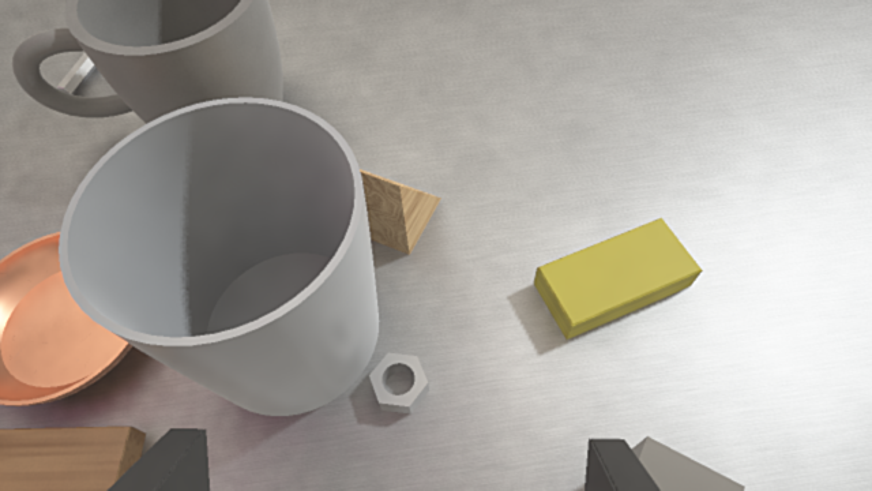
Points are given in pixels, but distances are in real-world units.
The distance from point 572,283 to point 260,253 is 0.130m.
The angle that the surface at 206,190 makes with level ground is 86°.
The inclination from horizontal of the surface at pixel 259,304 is 0°.
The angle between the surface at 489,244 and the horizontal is 0°.
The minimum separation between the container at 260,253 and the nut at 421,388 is 0.005m.
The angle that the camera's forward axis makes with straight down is 31°.
